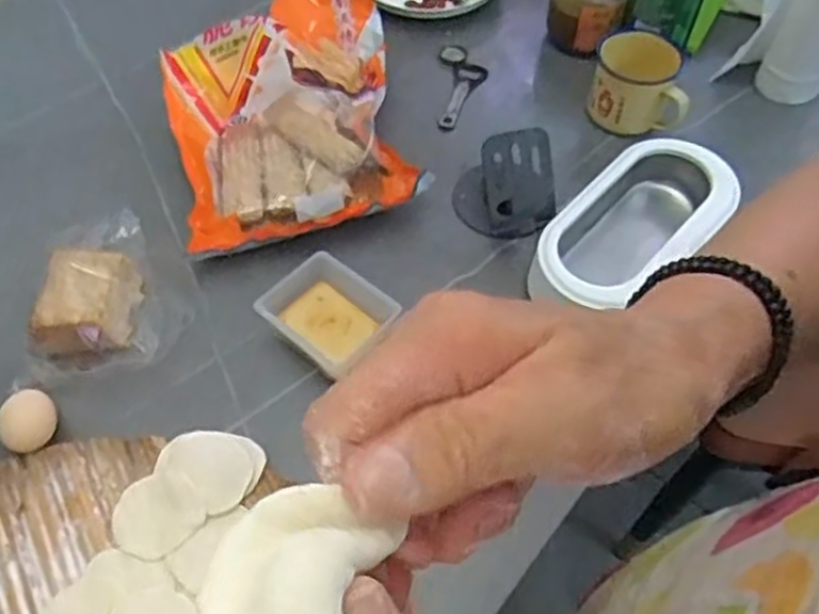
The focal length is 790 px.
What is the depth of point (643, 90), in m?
0.706
